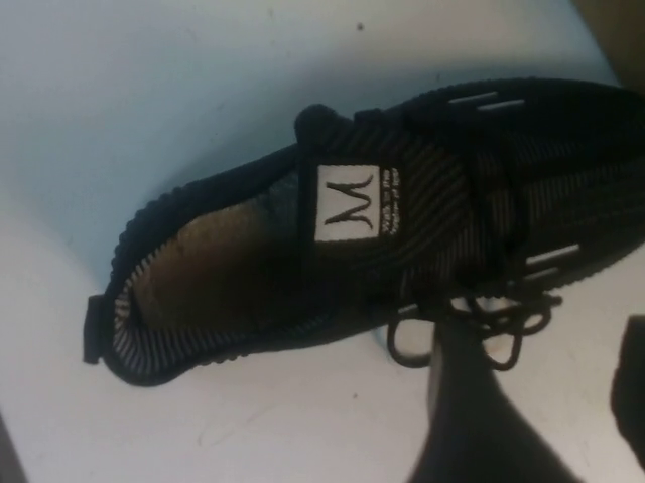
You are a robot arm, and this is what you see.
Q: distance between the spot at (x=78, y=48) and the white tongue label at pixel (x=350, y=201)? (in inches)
approximately 7.3in
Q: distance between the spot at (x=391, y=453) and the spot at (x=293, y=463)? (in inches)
approximately 1.9in
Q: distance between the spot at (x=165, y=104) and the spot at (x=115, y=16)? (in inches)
approximately 2.1in
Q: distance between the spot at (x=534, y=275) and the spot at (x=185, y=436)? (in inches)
approximately 7.2in
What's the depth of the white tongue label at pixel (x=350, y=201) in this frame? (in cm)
approximately 22.0cm
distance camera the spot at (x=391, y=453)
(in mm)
approximately 299mm
